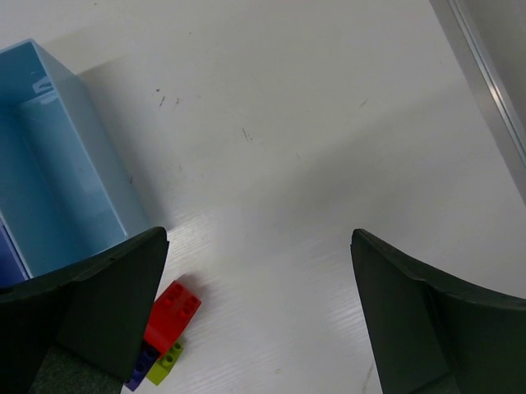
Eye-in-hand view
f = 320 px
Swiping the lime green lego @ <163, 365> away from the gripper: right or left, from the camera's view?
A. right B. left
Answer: B.
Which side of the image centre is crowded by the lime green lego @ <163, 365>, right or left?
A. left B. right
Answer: A.
